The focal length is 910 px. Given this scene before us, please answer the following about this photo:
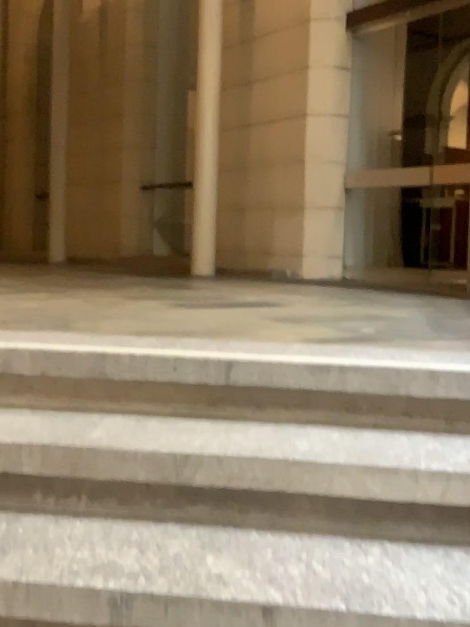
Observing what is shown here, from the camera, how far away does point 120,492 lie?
1987mm

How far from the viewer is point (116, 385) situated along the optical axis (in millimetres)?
2205

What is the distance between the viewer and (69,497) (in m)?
1.97

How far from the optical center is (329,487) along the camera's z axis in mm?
1862

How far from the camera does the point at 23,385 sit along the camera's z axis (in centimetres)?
225

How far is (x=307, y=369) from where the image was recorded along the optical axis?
2.12 m

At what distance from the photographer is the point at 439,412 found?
2.14 metres

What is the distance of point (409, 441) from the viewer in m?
1.97
